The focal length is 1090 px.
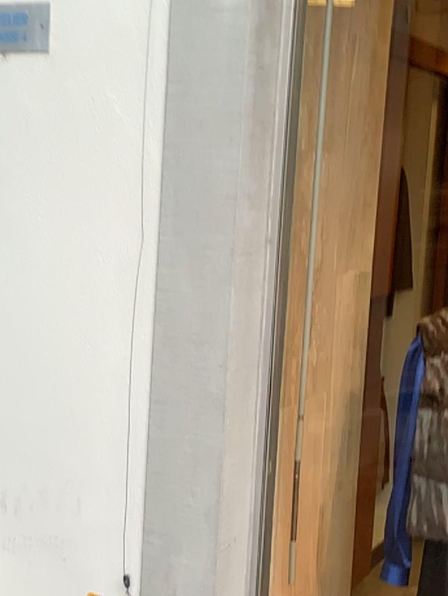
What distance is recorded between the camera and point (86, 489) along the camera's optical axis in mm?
2461

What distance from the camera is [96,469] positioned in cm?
244

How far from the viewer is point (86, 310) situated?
243cm

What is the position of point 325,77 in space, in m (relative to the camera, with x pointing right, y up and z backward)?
(0.24, 0.52, -2.58)

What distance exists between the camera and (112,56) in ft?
7.64

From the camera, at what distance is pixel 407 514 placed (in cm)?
269

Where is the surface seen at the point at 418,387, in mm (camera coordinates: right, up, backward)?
(477, -221, -2704)

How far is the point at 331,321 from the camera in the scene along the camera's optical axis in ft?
9.18

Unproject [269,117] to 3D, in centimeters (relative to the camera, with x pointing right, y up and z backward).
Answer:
(9, 37, -224)

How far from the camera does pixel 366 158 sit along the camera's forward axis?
2827 millimetres

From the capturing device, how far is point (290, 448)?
2.58 meters

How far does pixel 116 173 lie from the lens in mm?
2349
